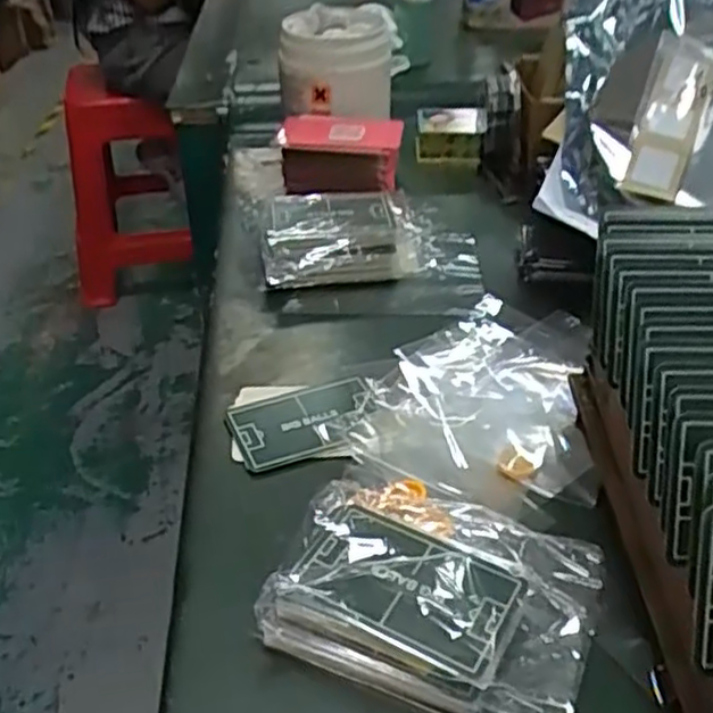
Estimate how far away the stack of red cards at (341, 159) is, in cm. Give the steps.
Opposite edges: (279, 142), (401, 142)
True span ≈ 9.9 cm
Apparent span = 401 - 279 = 122 px
Focal length ≈ 790 px
Distance from the camera = focal length × true span / apparent span = 790 × 9.9 / 122 = 64.1 cm
